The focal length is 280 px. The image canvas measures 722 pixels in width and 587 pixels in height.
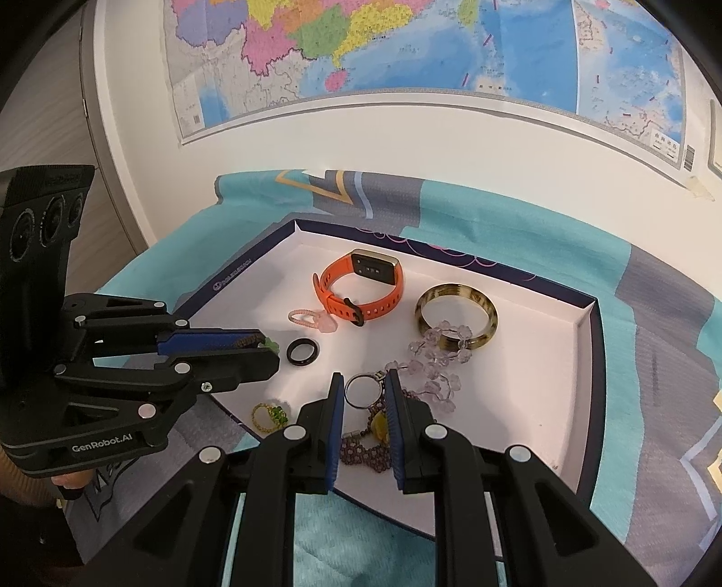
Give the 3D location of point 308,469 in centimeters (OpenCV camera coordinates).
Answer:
(-1.5, 4.5, 6.9)

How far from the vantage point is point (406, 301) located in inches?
8.43

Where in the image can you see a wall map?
(406,45)

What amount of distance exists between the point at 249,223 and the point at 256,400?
28.8 cm

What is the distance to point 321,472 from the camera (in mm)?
69

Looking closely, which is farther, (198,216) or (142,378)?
(198,216)

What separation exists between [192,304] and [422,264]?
0.654ft

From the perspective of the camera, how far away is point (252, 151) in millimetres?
405

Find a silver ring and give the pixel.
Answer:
[361,391]

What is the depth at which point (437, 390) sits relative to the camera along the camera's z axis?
15.5 centimetres

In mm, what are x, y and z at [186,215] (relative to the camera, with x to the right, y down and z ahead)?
(-556, -308, 707)

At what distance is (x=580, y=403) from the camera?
5.12 inches

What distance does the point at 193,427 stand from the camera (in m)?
0.15

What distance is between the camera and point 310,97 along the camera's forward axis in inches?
11.31

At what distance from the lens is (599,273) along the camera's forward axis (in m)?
0.21

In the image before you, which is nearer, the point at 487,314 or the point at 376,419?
the point at 376,419

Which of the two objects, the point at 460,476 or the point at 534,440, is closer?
the point at 460,476

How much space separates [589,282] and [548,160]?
0.446 feet

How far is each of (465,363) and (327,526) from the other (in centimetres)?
12.9

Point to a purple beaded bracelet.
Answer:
(363,452)
